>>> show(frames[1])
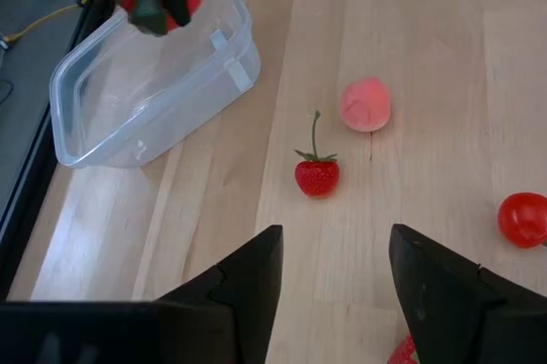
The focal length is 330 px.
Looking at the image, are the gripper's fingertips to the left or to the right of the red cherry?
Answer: left
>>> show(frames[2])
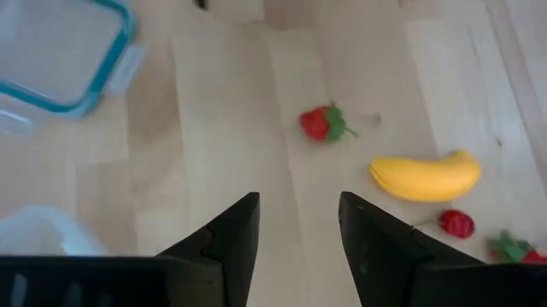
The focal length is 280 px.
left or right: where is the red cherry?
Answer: right
